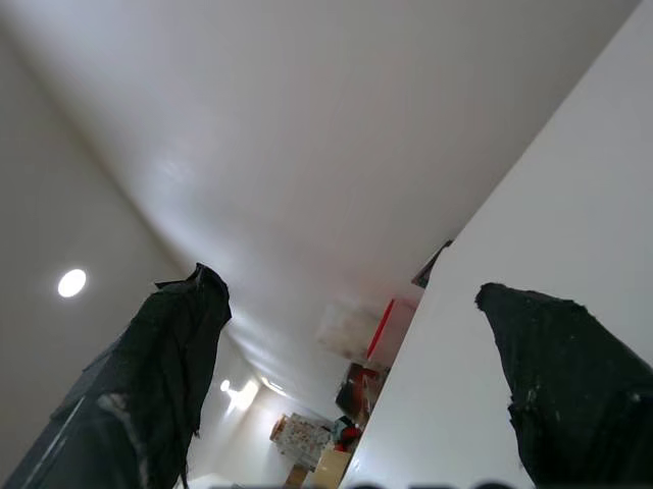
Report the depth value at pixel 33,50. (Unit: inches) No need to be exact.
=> The depth is 39 inches.
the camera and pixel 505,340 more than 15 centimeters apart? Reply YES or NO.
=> NO
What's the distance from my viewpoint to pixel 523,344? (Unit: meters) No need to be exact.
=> Roughly 0.08 meters from the viewpoint.
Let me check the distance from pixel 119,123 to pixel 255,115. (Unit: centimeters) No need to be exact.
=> Roughly 47 centimeters.
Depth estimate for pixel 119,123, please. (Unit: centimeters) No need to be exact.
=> It's 108 centimeters away.
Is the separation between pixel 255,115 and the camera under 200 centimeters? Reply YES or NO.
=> YES
